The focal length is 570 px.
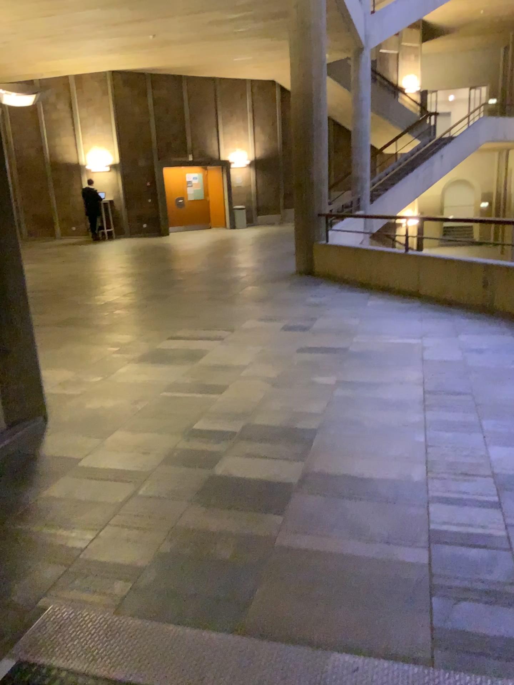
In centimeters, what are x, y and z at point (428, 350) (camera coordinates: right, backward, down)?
(142, -468, 13)

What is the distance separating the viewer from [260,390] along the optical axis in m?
4.02

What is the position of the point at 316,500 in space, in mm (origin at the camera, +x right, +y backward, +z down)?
(276, -2605, 760)

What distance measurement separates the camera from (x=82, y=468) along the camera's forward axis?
300 cm

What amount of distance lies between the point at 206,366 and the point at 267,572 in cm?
258

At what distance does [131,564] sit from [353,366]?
2.61 m

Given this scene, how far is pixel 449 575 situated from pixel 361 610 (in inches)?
15.4

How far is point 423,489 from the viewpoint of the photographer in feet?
8.72

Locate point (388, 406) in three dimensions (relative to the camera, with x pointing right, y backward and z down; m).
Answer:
(0.85, -3.63, 0.46)

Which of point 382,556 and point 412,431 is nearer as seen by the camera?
point 382,556

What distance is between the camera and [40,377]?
4.50 meters

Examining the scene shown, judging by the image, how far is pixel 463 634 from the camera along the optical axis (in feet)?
5.92

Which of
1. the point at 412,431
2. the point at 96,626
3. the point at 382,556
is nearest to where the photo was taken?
the point at 96,626

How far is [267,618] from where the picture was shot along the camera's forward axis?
191 centimetres

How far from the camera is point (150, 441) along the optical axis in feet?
10.8

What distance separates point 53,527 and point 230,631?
102 cm

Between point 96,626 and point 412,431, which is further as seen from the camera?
point 412,431

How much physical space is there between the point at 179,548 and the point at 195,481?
1.76 feet

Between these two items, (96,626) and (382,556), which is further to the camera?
(382,556)

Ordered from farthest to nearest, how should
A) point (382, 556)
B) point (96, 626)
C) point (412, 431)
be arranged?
point (412, 431) → point (382, 556) → point (96, 626)

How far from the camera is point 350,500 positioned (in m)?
2.59

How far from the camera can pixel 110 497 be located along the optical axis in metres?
2.69

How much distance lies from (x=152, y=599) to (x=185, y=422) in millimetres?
1567
